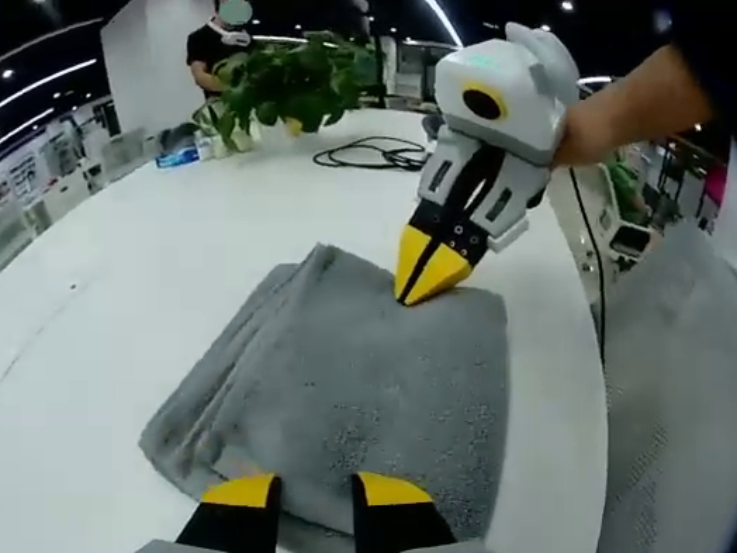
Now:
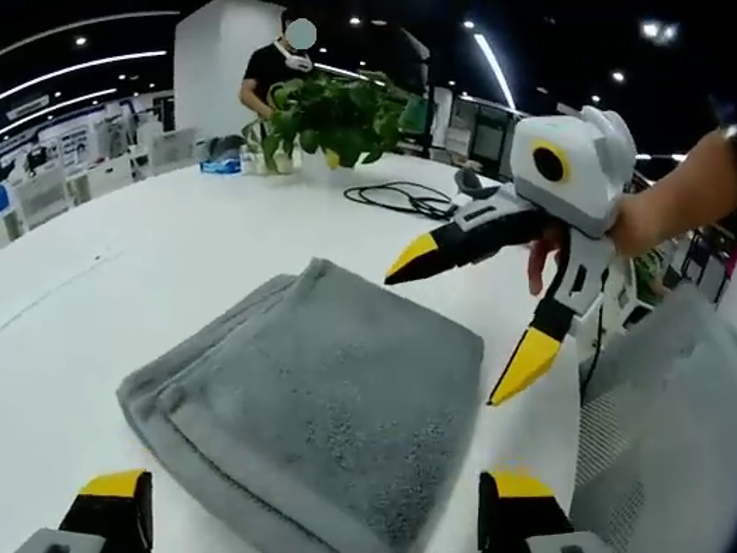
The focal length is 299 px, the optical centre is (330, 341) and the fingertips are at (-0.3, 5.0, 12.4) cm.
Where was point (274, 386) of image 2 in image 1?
[308, 404]
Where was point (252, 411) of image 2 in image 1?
[294, 439]
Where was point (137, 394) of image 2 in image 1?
[167, 448]
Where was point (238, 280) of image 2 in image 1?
[231, 279]
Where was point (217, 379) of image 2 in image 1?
[248, 409]
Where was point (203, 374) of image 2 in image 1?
[232, 407]
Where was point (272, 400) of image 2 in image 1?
[310, 421]
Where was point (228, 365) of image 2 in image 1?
[255, 388]
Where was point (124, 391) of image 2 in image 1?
[150, 446]
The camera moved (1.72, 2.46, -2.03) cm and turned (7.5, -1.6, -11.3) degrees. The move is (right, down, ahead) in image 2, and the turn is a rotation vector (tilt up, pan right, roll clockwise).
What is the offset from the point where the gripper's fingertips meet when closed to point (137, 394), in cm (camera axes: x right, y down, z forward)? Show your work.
Same point in image 1: (167, 448)
Lens distortion: large, but it has little effect on this depth
Without the rotation = (167, 448) rotated by (-7.5, 1.6, 11.3) degrees = (148, 457)
Parallax in y = 457 - 394 = 63 px
Pixels from centre = 457 - 341 = 116 px
Depth = (focal length × move down - pixels from centre × move ahead) / parallax = (299 × 2.46 - 116 × (-2.03)) / 63 = (735.54 - (-235.48)) / 63 = 971.02 / 63 = 15.4 cm
Right of the camera ≈ -11.9 cm
Down from the camera ≈ 3.3 cm
From the fingertips = (right, down, depth) - fingertips = (-11.9, 3.3, 15.4) - (-0.3, 5.0, 12.4) = (-11.6, -1.7, 3.0) cm
Would the fingertips close on that exact spot? no
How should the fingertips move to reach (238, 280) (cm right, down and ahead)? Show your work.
Same point in image 1: (231, 279)
Lens distortion: small
Without the rotation = (231, 279) rotated by (-7.5, 1.6, 11.3) degrees = (252, 302)
Parallax in y = 302 - 280 = 22 px
Pixels from centre = 302 - 341 = -39 px
Depth = (focal length × move down - pixels from centre × move ahead) / parallax = (299 × 2.46 - (-39) × (-2.03)) / 22 = (735.54 - 79.17) / 22 = 656.37 / 22 = 29.8 cm
Right of the camera ≈ -9.7 cm
Down from the camera ≈ -6.4 cm
From the fingertips = (right, down, depth) - fingertips = (-9.7, -6.4, 29.8) - (-0.3, 5.0, 12.4) = (-9.4, -11.4, 17.4) cm
Would the fingertips close on that exact spot? no
